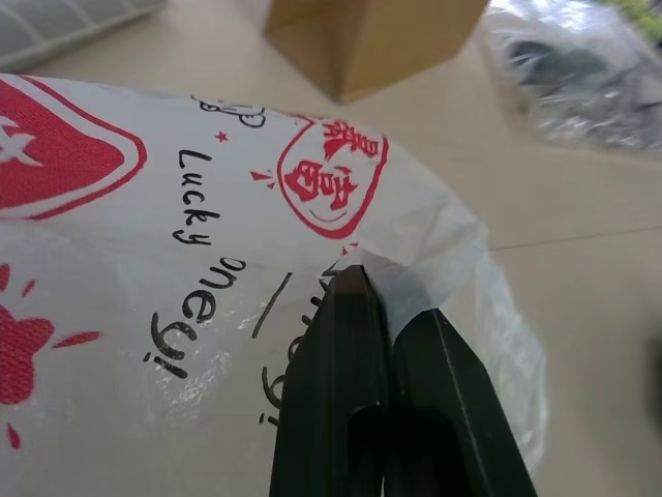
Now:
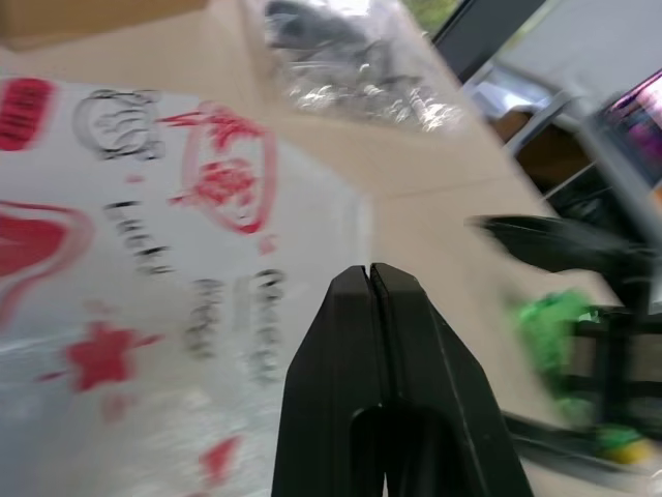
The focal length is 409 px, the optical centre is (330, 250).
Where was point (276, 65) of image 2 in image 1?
[526, 101]
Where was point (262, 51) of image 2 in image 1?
[511, 89]
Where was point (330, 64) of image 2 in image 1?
[578, 96]
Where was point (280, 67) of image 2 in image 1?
[530, 103]
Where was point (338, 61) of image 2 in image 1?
[585, 92]
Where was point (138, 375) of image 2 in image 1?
hidden
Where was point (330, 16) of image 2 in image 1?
[575, 49]
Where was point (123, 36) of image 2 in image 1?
[400, 87]
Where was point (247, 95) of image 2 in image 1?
[500, 130]
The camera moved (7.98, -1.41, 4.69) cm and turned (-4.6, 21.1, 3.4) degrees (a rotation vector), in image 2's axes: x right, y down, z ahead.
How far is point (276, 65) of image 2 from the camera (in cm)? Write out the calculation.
In image 1: (526, 101)
Lens distortion: small
With the camera's turn undone = (526, 101) rotated by (4.6, -21.1, -3.4) degrees = (356, 72)
Shift in x = 356 - 276 = 80 px
Pixels from centre = 356 - 330 = 26 px
Depth = (focal length * move right - pixels from centre * move ahead) / shift = (409 * 7.98 - 26 * 4.69) / 80 = (3263.82 - 121.94) / 80 = 3141.88 / 80 = 39.3 cm
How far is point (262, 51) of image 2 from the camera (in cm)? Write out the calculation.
In image 1: (511, 89)
Lens distortion: small
With the camera's turn undone = (511, 89) rotated by (4.6, -21.1, -3.4) degrees = (343, 59)
Shift in x = 343 - 262 = 81 px
Pixels from centre = 343 - 330 = 13 px
Depth = (focal length * move right - pixels from centre * move ahead) / shift = (409 * 7.98 - 13 * 4.69) / 81 = (3263.82 - 60.97) / 81 = 3202.85 / 81 = 39.5 cm
